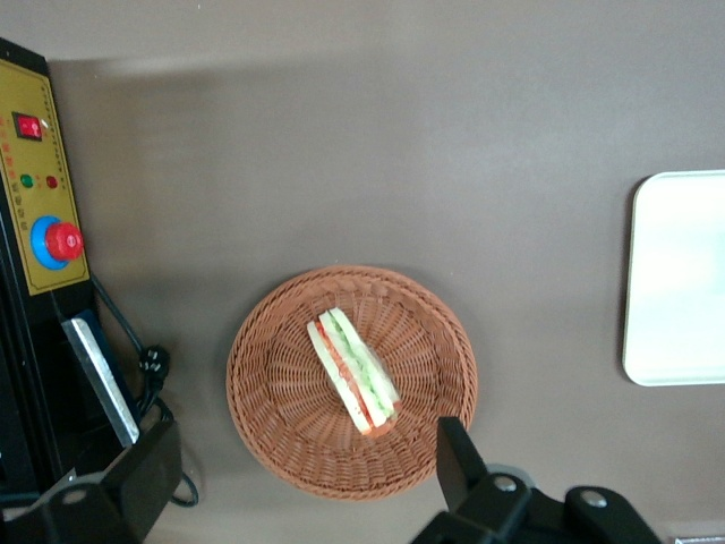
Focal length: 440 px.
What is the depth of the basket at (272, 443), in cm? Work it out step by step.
Physical size ≈ 29.5 cm
Opposite edges: (278, 476), (423, 286)
Apparent size = √((423 − 278)² + (476 − 286)²) = 239 px
Depth = focal length × physical size ÷ apparent size = 440 × 29.5 ÷ 239 = 54.3 cm
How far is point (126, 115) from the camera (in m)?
0.513
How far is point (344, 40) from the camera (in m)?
0.496
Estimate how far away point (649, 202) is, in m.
0.524
